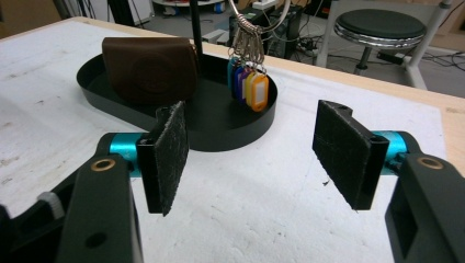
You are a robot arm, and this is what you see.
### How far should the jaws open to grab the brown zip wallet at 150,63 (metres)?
0.108 m

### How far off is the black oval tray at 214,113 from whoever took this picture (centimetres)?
30.7 cm

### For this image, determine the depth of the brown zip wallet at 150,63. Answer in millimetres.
277 mm

